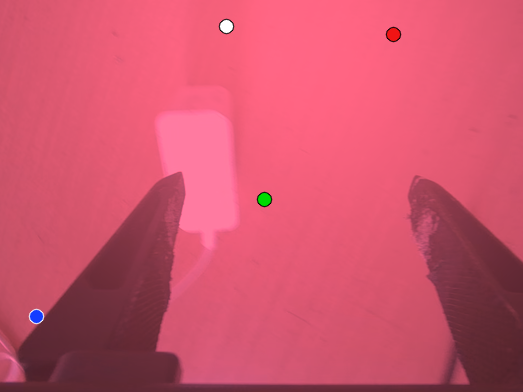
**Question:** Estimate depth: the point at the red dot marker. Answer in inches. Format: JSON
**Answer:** {"value_in": 7.5}

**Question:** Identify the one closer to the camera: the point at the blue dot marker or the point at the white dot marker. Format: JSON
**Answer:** {"value": "point at the white dot marker"}

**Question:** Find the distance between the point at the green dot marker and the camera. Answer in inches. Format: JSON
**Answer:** {"value_in": 8.1}

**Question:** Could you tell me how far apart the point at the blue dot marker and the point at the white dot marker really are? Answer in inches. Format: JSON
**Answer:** {"value_in": 7.9}

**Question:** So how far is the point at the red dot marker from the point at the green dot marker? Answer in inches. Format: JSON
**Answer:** {"value_in": 4.5}

